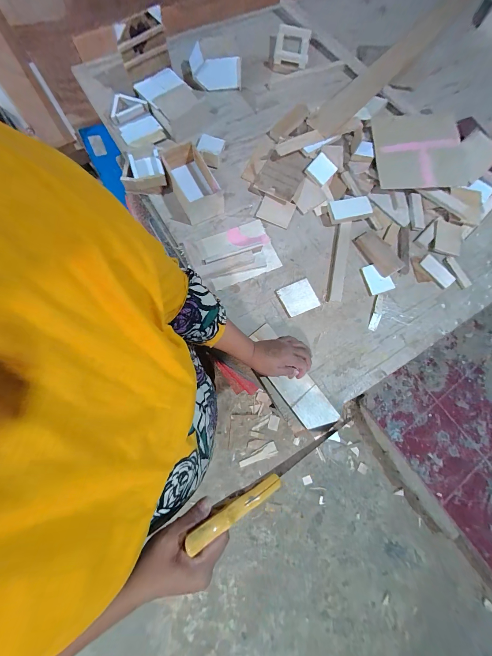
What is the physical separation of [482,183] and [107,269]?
0.959m

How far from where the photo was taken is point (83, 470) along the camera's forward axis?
16.2 cm

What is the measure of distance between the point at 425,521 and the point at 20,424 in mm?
1522

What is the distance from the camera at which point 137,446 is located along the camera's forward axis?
20.0 centimetres

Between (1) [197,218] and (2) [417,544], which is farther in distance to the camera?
(2) [417,544]

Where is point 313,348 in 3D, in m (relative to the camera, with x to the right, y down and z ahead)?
(0.154, 0.046, 0.554)

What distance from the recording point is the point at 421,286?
0.607 meters

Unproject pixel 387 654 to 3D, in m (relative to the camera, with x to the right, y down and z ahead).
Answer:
(0.555, 1.276, 0.946)

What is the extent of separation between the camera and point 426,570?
101.7cm

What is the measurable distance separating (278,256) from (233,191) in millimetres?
215

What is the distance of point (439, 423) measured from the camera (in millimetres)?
1083

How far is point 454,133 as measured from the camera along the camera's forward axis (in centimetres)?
65.5

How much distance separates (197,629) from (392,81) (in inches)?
80.05

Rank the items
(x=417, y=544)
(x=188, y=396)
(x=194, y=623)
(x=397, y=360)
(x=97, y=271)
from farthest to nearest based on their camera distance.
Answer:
1. (x=417, y=544)
2. (x=194, y=623)
3. (x=397, y=360)
4. (x=188, y=396)
5. (x=97, y=271)

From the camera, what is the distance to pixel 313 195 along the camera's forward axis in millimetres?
626

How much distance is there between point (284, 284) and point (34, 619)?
564 millimetres

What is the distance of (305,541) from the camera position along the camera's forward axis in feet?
3.407

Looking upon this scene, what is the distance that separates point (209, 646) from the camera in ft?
3.060

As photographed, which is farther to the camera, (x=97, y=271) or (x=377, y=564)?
(x=377, y=564)

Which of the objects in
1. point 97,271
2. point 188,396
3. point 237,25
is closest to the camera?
point 97,271

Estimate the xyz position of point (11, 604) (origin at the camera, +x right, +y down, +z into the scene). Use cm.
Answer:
(-13.5, 16.0, 14.1)

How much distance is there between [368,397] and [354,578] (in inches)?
28.68

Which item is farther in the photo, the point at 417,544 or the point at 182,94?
the point at 417,544
